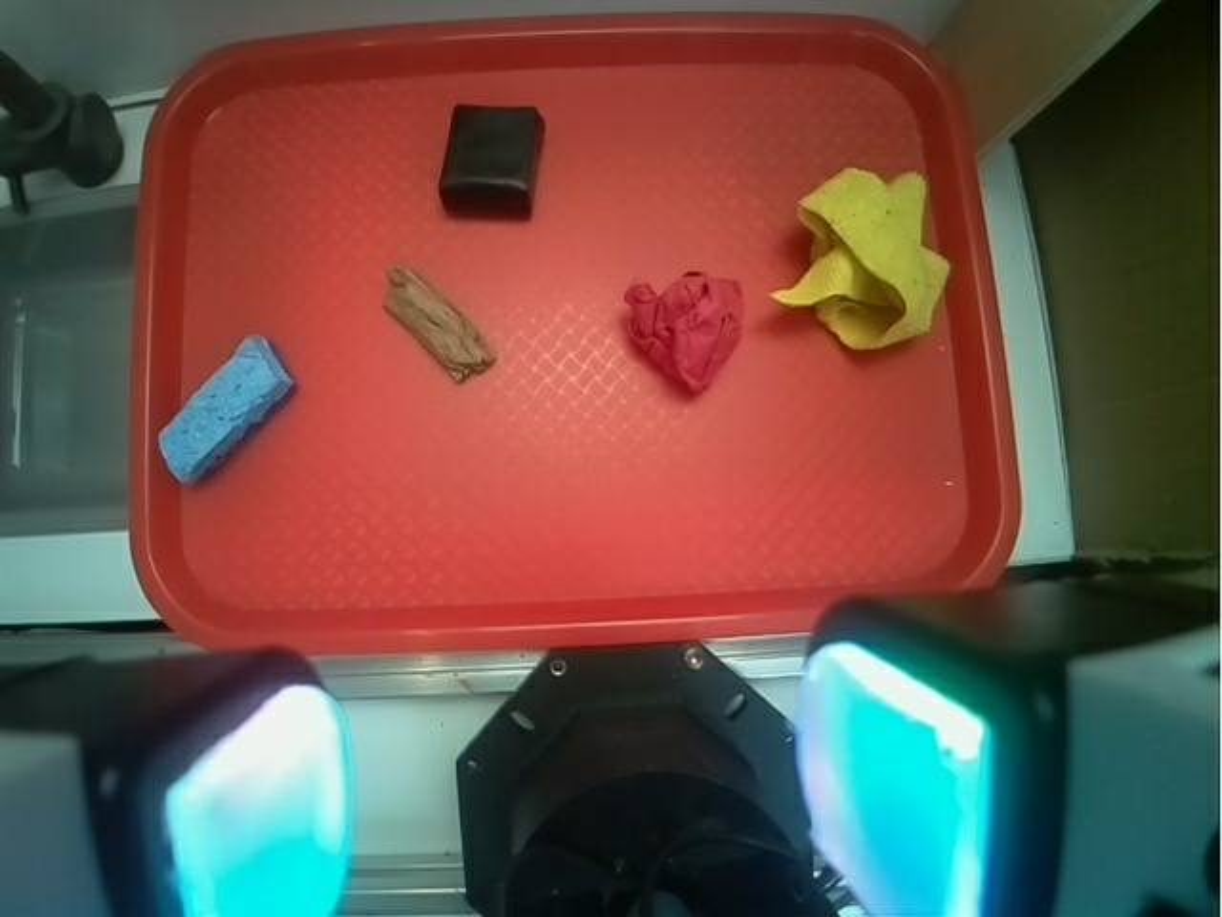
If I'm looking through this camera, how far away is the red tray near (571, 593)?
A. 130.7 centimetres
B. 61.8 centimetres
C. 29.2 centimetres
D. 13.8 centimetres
C.
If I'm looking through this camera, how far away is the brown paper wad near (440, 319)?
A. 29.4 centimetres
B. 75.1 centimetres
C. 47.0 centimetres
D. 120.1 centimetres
A.
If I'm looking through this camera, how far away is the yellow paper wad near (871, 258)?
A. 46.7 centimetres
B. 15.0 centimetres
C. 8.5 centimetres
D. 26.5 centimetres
D.
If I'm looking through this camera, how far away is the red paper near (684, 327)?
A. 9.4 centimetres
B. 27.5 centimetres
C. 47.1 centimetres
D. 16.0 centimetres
B.
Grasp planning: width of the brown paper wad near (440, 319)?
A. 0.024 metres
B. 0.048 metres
A.
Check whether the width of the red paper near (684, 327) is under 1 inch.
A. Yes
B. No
B.
